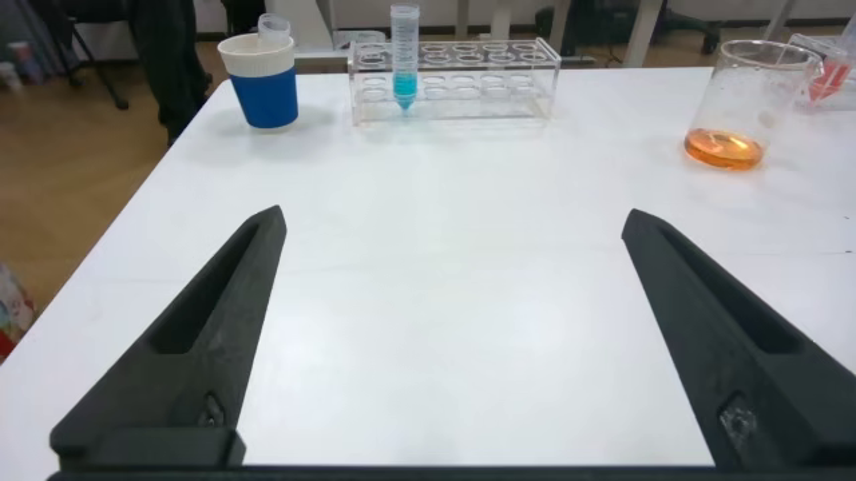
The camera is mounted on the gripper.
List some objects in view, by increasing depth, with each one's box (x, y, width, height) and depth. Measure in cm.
1. glass beaker: [685, 40, 136, 130]; 38.1 cm
2. plastic centrifuge tube: [391, 4, 29, 107]; 43.8 cm
3. blue paper cup: [218, 33, 80, 95]; 44.4 cm
4. clear plastic tube: [257, 13, 33, 36]; 46.1 cm
5. clear plastic tube rack: [348, 39, 212, 87]; 58.6 cm

